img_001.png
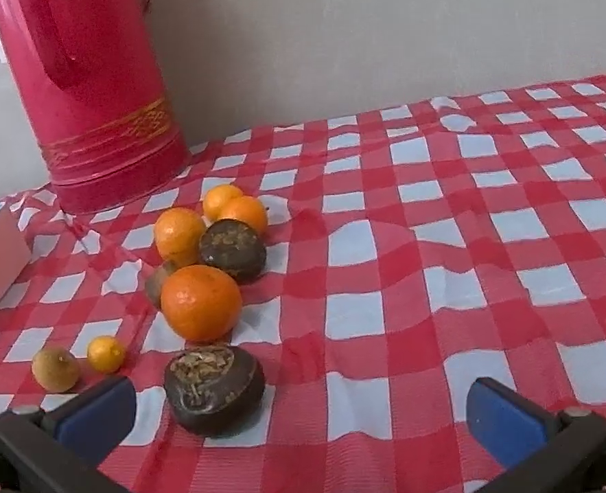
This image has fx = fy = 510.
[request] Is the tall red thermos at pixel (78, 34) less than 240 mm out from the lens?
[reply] nope
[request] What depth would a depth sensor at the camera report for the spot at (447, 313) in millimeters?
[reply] ~231 mm
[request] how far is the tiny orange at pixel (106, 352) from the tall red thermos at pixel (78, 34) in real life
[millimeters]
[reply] ~283 mm
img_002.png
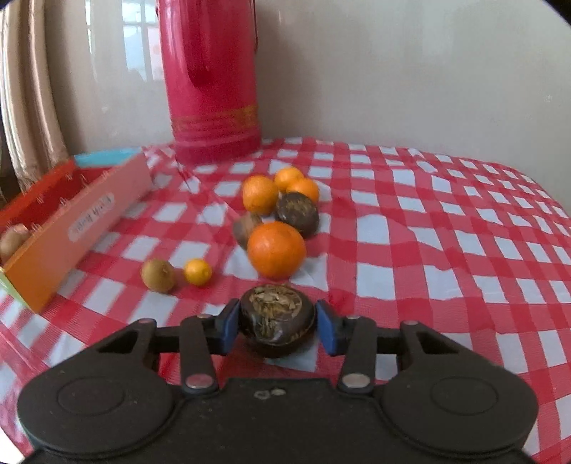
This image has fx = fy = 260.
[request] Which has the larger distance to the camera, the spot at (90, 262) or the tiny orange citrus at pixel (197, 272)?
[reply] the spot at (90, 262)
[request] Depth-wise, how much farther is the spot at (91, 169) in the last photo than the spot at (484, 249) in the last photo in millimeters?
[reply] ~126 mm
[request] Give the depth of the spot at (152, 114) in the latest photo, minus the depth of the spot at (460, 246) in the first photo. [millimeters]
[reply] 204 mm
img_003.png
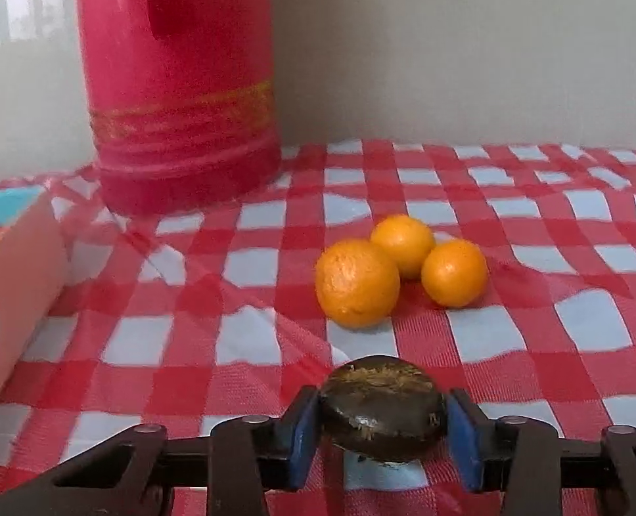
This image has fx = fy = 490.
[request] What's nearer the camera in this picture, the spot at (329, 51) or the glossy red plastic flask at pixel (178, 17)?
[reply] the glossy red plastic flask at pixel (178, 17)
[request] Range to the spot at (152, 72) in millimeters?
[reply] ~279 mm
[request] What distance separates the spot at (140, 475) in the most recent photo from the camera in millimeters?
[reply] ~77 mm
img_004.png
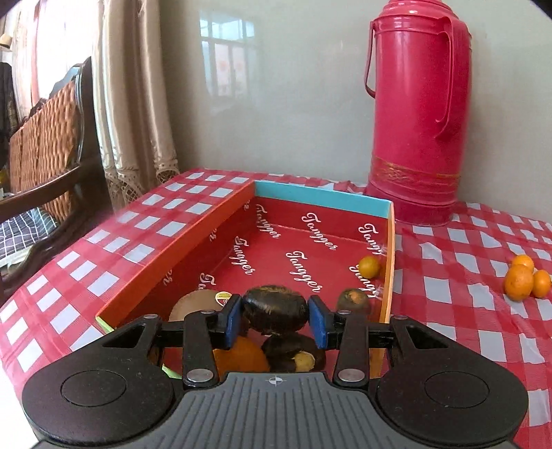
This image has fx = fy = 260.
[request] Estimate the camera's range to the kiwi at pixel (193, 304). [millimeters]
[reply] ~162 mm
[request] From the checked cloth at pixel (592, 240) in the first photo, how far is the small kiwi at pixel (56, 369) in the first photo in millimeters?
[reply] ~303 mm
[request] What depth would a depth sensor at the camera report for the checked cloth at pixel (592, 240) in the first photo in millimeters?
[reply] ~260 mm
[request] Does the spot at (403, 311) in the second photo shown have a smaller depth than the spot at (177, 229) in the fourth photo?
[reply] yep
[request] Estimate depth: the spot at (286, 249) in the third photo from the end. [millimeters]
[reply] ~177 mm
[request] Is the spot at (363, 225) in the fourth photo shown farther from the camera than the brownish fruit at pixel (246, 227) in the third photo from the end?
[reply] yep
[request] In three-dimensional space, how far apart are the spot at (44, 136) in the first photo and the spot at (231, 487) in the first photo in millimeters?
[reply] ~386 mm
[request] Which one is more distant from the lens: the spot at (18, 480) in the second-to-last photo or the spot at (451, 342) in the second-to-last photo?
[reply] the spot at (451, 342) in the second-to-last photo
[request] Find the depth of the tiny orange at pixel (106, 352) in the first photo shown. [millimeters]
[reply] ~249 mm
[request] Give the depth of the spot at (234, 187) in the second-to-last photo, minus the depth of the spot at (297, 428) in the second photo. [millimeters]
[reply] 290 mm
